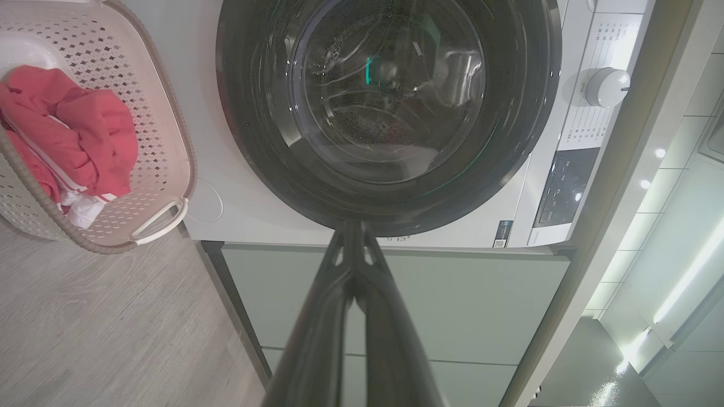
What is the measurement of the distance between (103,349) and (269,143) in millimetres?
478

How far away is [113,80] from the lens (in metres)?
0.417

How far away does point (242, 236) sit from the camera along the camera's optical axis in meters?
0.634

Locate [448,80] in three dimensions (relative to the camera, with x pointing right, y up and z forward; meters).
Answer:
(0.136, 0.211, 0.432)

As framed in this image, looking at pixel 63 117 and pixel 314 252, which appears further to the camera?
pixel 314 252

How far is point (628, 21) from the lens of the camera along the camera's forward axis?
368mm

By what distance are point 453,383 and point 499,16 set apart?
0.970 m

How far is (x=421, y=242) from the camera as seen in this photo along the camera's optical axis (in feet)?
1.918

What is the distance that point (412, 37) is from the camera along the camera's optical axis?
0.422 meters

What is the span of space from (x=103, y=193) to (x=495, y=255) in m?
0.692

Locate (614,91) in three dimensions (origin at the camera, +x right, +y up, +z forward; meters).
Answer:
(0.377, 0.184, 0.394)

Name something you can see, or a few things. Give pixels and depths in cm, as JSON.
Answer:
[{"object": "white dial", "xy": [605, 87], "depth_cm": 39.3}, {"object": "clothes", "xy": [74, 136], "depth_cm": 32.5}, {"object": "door", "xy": [391, 108], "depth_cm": 48.0}]

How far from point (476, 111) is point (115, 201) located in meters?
0.615

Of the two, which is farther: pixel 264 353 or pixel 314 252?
pixel 264 353

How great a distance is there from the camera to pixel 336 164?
20.75 inches

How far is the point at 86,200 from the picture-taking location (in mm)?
348

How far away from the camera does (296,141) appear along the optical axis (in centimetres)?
48.8

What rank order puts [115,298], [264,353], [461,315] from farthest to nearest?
[264,353], [461,315], [115,298]
